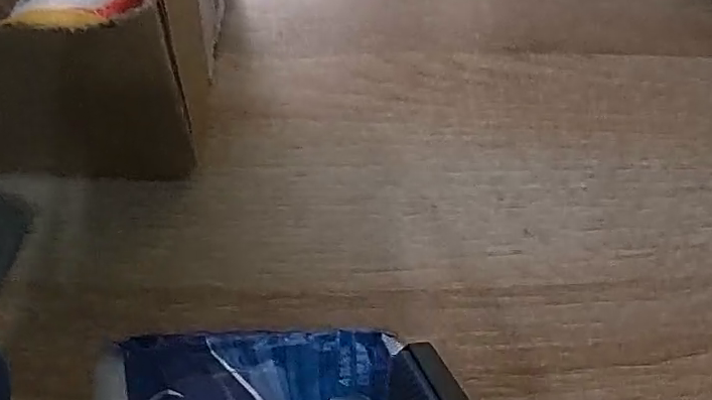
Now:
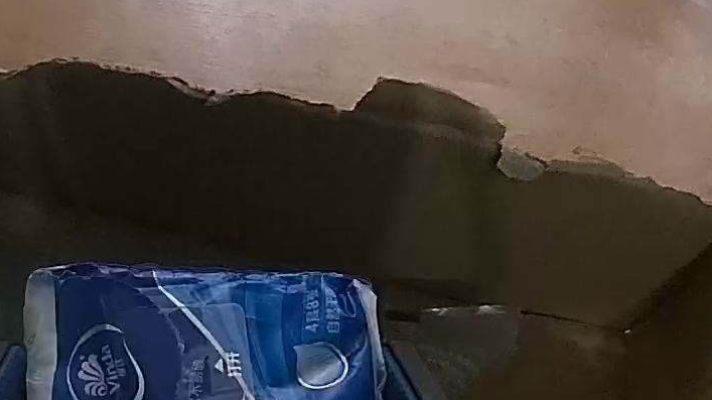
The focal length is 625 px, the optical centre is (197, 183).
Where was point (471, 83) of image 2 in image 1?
out of view
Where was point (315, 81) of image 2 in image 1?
out of view
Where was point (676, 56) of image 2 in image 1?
out of view
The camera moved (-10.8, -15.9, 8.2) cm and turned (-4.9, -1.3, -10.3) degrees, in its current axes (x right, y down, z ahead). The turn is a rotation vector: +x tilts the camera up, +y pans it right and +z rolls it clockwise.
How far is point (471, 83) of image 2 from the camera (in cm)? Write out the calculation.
Match in image 1: out of view, so can't triangulate
Depth ~ 24.6 cm
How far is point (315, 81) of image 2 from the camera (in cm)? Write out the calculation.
Match in image 1: out of view, so can't triangulate
Depth ~ 25.2 cm
